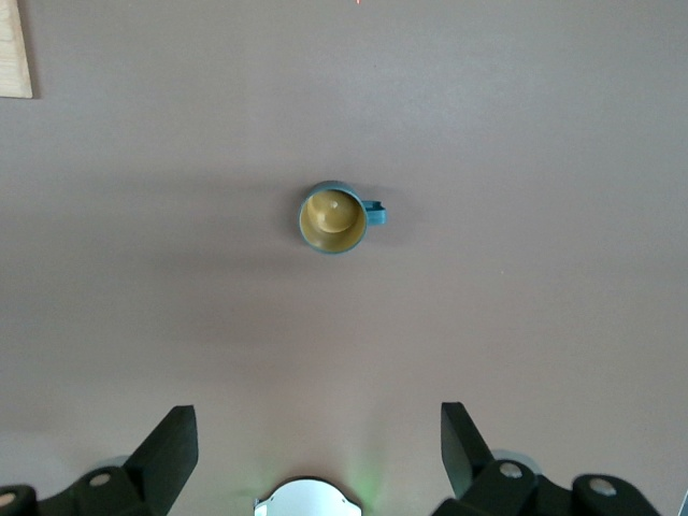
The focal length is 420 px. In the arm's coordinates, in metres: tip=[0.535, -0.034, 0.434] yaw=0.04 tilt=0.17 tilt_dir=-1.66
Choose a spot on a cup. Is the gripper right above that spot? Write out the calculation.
Cup: pixel (335, 219)
Going straight down, the gripper lands at: (341, 215)
Error right in the image ≈ -0.008 m
Error up in the image ≈ -0.006 m
Image right, in the arm's axes = (cos(yaw), sin(yaw)) = (cos(0.04), sin(0.04)) = (0.999, 0.040)
Image up, in the arm's axes = (-sin(yaw), cos(yaw)) = (-0.040, 0.999)
Move = error right * image right + error up * image up = -0.008 * (0.999, 0.040) + (-0.006) * (-0.040, 0.999) = (-0.008, -0.006) m
Target = tip + move = (0.535, -0.034) + (-0.008, -0.006) = (0.527, -0.040) m
Distance to move = sqrt((-0.008)^2 + (-0.006)^2) = 0.010 m
Lined up (within 0.02 m)? 0.010 < 0.02, so yes
